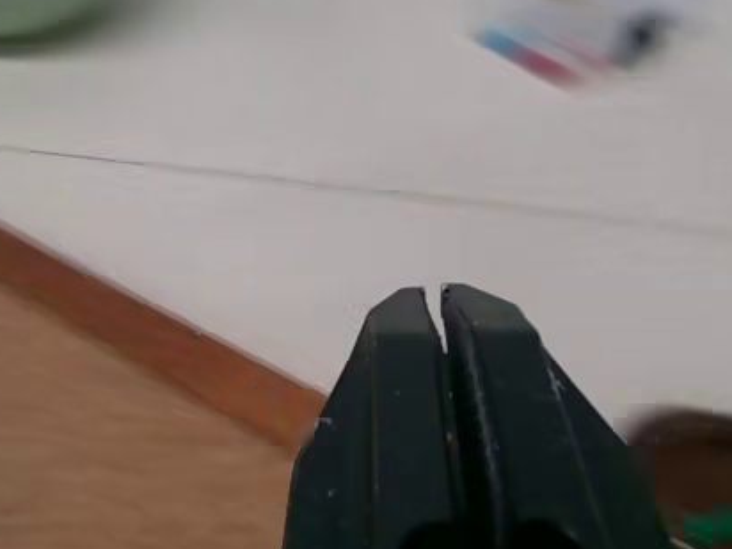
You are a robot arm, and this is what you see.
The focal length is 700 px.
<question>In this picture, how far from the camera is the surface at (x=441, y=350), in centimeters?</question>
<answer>7.7 centimeters</answer>
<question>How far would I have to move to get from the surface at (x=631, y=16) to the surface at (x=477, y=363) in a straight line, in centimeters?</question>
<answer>36.3 centimeters</answer>
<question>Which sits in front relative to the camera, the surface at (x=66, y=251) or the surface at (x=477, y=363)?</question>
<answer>the surface at (x=477, y=363)</answer>
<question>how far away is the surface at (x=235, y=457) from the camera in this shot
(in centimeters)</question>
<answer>17.8 centimeters</answer>
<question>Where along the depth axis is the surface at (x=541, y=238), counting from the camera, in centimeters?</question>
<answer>25.5 centimeters</answer>
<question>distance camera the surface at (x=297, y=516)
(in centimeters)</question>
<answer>6.1 centimeters</answer>
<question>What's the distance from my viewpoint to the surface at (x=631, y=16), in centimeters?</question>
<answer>37.6 centimeters</answer>
